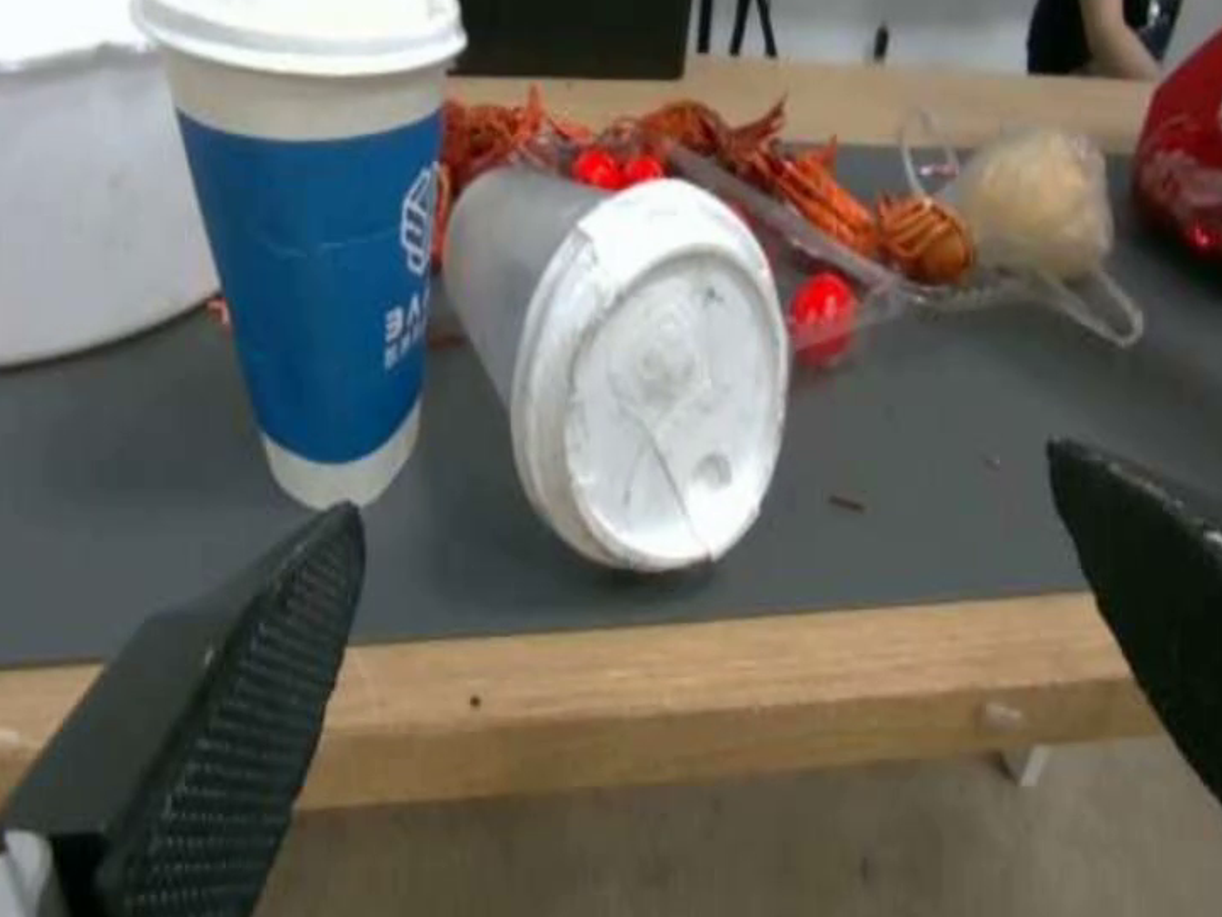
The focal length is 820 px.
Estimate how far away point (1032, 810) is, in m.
1.184
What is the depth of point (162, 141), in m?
0.304
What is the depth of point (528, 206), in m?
0.259
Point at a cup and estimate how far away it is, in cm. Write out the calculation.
Position in the image: (618, 315)
Edges: (505, 404), (777, 297)
Span in pixels = sqrt((777 - 505)**2 + (404 - 297)**2) = 292 px
Physical span ~ 7.7 cm
Distance from the camera = focal length * physical span / span in pixels = 820 * 7.7 / 292 = 21.6 cm
